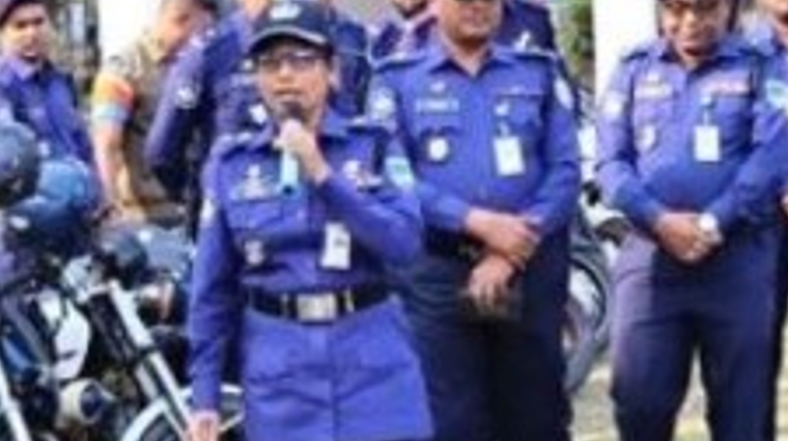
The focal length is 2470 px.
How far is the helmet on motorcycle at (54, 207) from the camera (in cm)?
677.5
